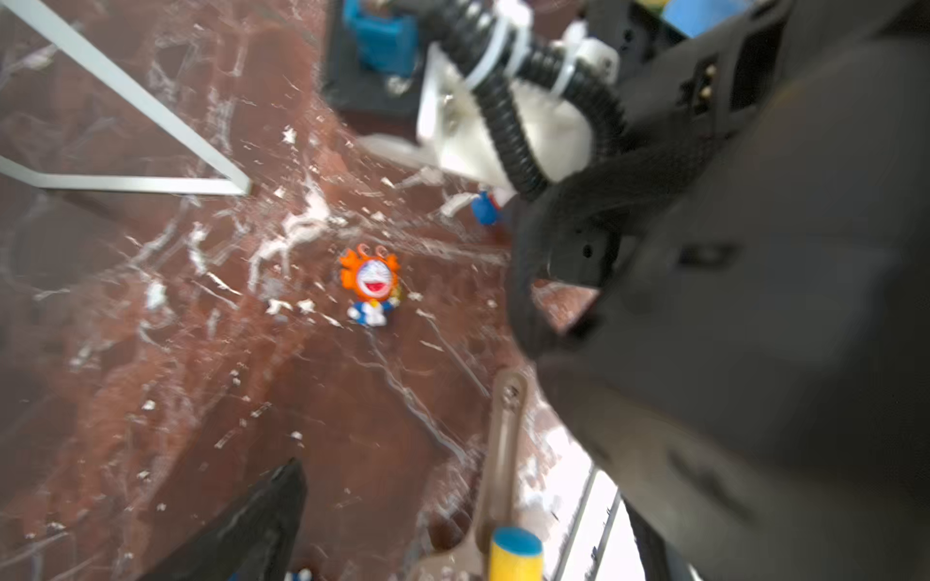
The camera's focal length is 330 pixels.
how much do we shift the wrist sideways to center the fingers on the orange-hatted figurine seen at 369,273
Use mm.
59 mm left
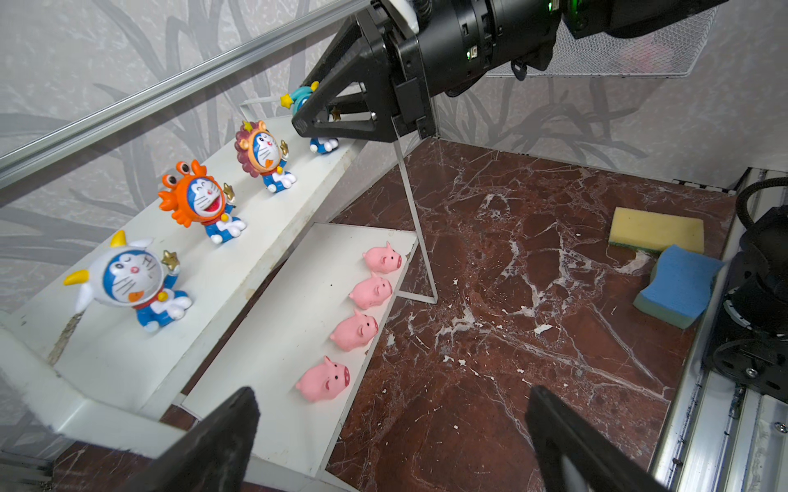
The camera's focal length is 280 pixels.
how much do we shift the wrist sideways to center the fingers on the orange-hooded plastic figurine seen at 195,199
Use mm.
117 mm left
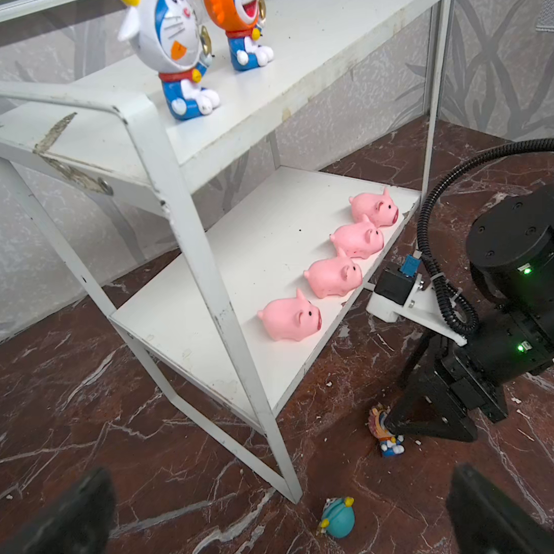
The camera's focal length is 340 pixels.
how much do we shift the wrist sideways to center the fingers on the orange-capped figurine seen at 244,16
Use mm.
16 mm left
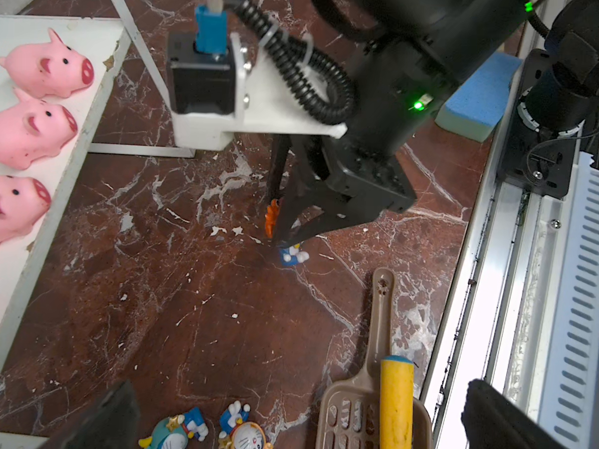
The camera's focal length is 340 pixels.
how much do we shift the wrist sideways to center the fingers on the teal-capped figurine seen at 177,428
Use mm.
97 mm left
